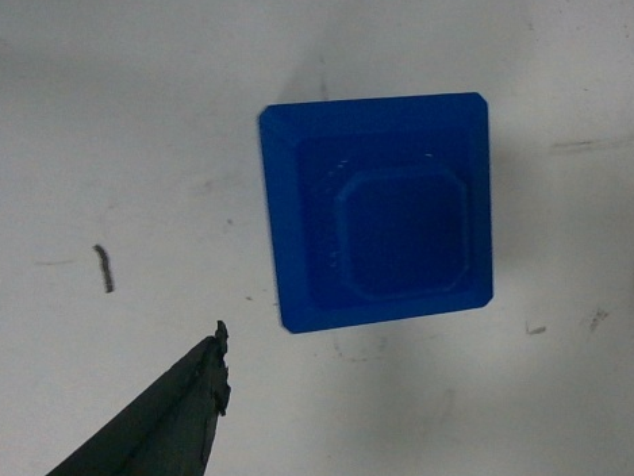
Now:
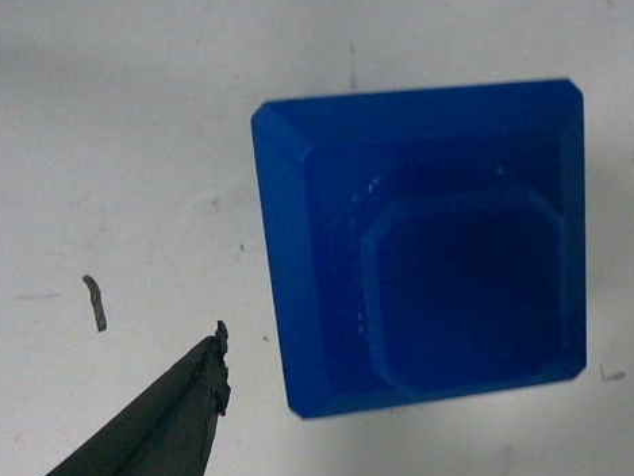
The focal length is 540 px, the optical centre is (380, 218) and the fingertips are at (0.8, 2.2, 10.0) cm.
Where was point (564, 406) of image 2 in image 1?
[496, 355]
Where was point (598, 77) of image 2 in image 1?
[520, 85]
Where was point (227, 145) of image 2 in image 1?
[218, 137]
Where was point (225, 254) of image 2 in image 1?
[215, 227]
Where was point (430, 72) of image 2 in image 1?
[385, 79]
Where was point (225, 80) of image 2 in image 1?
[217, 83]
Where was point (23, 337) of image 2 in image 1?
[42, 297]
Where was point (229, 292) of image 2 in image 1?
[219, 259]
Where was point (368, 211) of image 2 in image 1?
[339, 181]
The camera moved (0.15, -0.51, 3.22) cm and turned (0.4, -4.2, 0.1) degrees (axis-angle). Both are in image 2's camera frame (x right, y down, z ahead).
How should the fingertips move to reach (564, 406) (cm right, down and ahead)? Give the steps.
Same point in image 1: (496, 355)
Lens distortion: small
Without the rotation = (496, 355) rotated by (-0.4, 4.2, -0.1) degrees = (539, 361)
Disparity in y = 361 - 406 = -45 px
Pixels from centre = 361 - 218 = 143 px
Depth = (focal length · move down - pixels from centre · move ahead) / disparity = (540 · (-0.51) - 143 · 3.22) / (-45) = (-275.4 - 460.46) / (-45) = -735.86 / (-45) = 16.4 cm
Right of the camera = (x - centre x) · depth / focal length = (564 - 380) · 16.4 / 540 = 5.6 cm
Down from the camera = (y - centre y) · depth / focal length = (406 - 218) · 16.4 / 540 = 5.7 cm
Offset = (right, down, depth) - fingertips = (5.6, 5.7, 16.4) - (0.8, 2.2, 10.0) = (4.8, 3.5, 6.4) cm
Between the fingers? no
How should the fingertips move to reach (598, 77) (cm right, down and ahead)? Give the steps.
Same point in image 1: (520, 85)
Lens distortion: small
Without the rotation = (520, 85) rotated by (-0.4, 4.2, -0.1) degrees = (563, 86)
Disparity in x = 563 - 598 = -35 px
Pixels from centre = 563 - 380 = 183 px
Depth = (focal length · move right - pixels from centre · move ahead) / disparity = (540 · 0.15 - 183 · 3.22) / (-35) = (81 - 589.26) / (-35) = -508.26 / (-35) = 14.5 cm
Right of the camera = (x - centre x) · depth / focal length = (598 - 380) · 14.5 / 540 = 5.9 cm
Down from the camera = (y - centre y) · depth / focal length = (77 - 218) · 14.5 / 540 = -3.8 cm
Offset = (right, down, depth) - fingertips = (5.9, -3.8, 14.5) - (0.8, 2.2, 10.0) = (5.1, -6.0, 4.5) cm
Between the fingers? no
